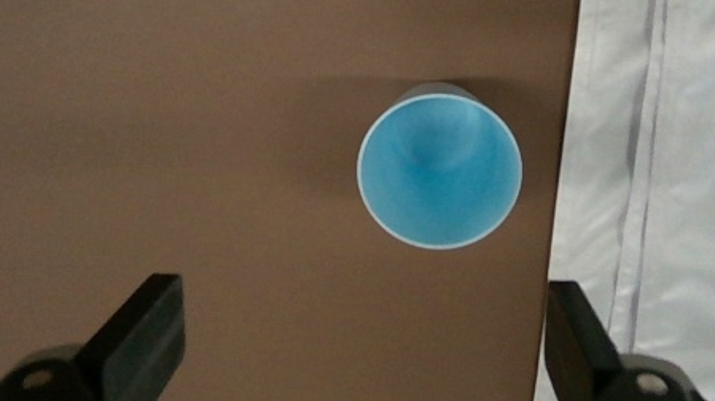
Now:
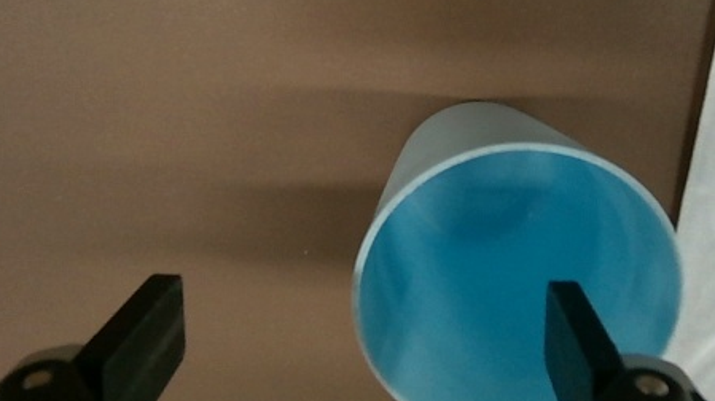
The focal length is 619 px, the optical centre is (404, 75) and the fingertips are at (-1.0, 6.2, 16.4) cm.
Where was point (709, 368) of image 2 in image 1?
[587, 245]
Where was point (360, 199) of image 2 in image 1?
[353, 145]
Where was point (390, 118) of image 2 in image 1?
[375, 96]
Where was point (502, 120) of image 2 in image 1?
[446, 88]
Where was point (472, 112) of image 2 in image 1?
[428, 86]
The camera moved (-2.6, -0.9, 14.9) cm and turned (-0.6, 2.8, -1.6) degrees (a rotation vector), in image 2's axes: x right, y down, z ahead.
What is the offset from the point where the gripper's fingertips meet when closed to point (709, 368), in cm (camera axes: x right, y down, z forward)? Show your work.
In image 1: (587, 245)
Lens distortion: small
Without the rotation = (587, 245) rotated by (0.6, -2.8, 1.6) degrees = (549, 240)
Parallax in x = 549 - 709 = -160 px
Pixels from centre = 549 - 404 = 145 px
Depth = (focal length * move right - pixels from centre * move ahead) / parallax = (619 * (-2.6) - 145 * 14.9) / (-160) = (-1609.4 - 2160.5) / (-160) = -3769.9 / (-160) = 23.6 cm
Right of the camera ≈ 11.8 cm
Down from the camera ≈ 11.3 cm
From the fingertips = (right, down, depth) - fingertips = (11.8, 11.3, 23.6) - (-1.0, 6.2, 16.4) = (12.8, 5.1, 7.2) cm
Would closing now pinch that exact spot? no
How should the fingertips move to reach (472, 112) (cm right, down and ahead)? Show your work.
In image 1: (428, 86)
Lens distortion: small
Without the rotation = (428, 86) rotated by (0.6, -2.8, 1.6) degrees = (398, 80)
Parallax in x = 398 - 472 = -74 px
Pixels from centre = 398 - 404 = -6 px
Depth = (focal length * move right - pixels from centre * move ahead) / parallax = (619 * (-2.6) - (-6) * 14.9) / (-74) = (-1609.4 - (-89.4)) / (-74) = -1520 / (-74) = 20.5 cm
Right of the camera = (x - centre x) * depth / focal length = (472 - 404) * 20.5 / 619 = 2.3 cm
Down from the camera = (y - centre y) * depth / focal length = (112 - 75) * 20.5 / 619 = 1.2 cm
From the fingertips = (right, down, depth) - fingertips = (2.3, 1.2, 20.5) - (-1.0, 6.2, 16.4) = (3.3, -5.0, 4.1) cm
Would closing now pinch that exact spot? no
